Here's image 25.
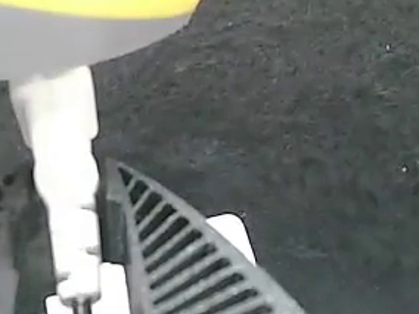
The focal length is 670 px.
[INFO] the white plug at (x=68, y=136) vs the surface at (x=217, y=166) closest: The white plug at (x=68, y=136).
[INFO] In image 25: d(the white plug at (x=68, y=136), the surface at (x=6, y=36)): 3 centimeters.
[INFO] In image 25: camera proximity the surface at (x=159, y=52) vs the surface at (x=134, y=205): The surface at (x=134, y=205).
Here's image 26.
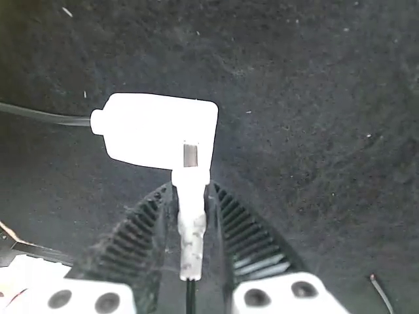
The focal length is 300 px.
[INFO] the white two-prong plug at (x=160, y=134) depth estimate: 13 centimeters.
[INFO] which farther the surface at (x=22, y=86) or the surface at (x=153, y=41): The surface at (x=22, y=86).
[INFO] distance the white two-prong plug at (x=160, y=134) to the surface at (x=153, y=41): 4 centimeters.
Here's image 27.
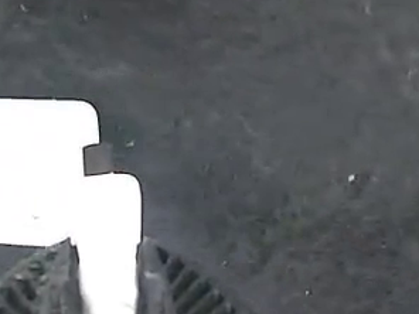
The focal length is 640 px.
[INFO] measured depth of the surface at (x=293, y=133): 15 centimeters.
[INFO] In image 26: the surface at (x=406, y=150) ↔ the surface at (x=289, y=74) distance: 6 centimeters.
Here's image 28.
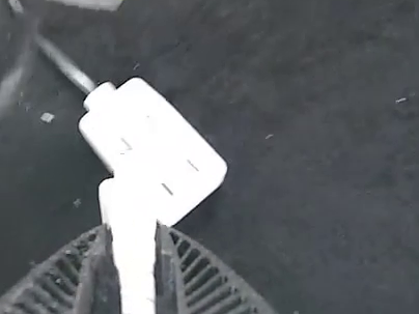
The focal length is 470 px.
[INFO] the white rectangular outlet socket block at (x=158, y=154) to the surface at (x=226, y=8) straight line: 7 centimeters.
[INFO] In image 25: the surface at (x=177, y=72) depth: 23 centimeters.
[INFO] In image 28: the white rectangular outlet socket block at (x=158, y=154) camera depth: 15 centimeters.
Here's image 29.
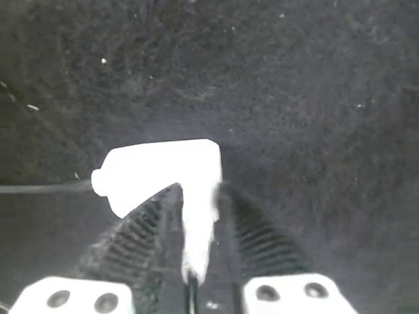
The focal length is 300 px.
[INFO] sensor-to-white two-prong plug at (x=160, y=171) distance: 13 centimeters.
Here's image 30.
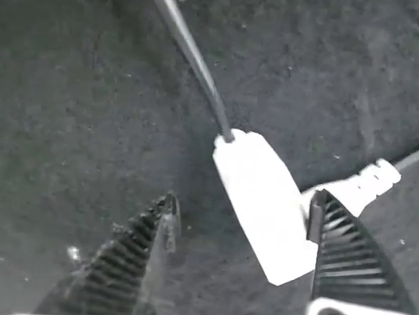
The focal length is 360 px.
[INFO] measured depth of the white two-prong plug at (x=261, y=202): 12 centimeters.
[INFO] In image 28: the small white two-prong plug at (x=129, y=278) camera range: 12 centimeters.
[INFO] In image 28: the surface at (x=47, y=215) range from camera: 17 centimeters.
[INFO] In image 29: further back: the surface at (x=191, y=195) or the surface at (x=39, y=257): The surface at (x=39, y=257).
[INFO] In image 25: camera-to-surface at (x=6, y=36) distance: 10 centimeters.
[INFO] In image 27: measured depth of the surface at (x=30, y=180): 13 centimeters.
